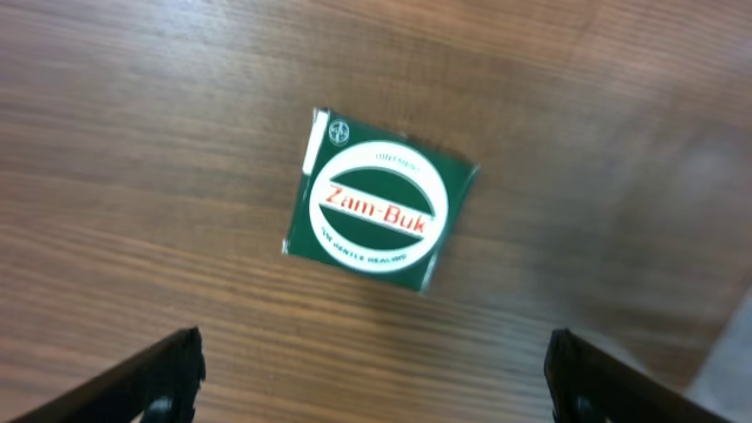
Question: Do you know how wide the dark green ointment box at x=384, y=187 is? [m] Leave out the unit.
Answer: 0.064

